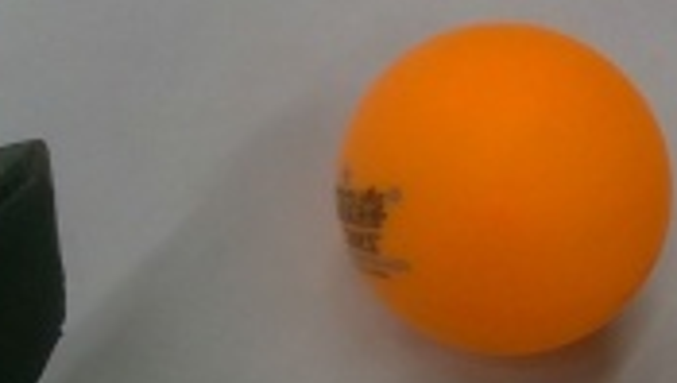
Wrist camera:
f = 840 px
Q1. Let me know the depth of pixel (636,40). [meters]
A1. 0.145

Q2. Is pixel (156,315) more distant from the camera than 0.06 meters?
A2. yes

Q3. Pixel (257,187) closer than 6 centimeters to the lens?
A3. no

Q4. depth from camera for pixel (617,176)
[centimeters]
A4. 8.9

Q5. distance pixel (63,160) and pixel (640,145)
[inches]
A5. 3.2

